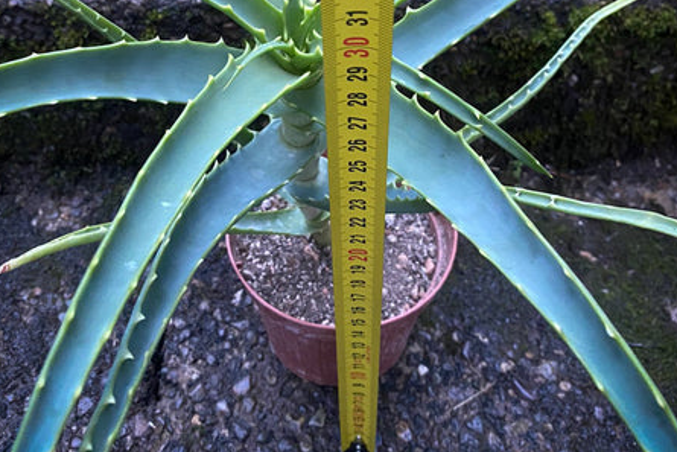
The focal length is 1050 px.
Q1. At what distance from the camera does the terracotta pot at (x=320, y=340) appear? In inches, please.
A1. 21.4

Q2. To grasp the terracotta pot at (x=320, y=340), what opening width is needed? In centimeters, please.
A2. 10.7

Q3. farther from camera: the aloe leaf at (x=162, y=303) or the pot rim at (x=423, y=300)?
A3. pot rim

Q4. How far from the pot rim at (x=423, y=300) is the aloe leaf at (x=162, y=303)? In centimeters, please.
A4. 18.2

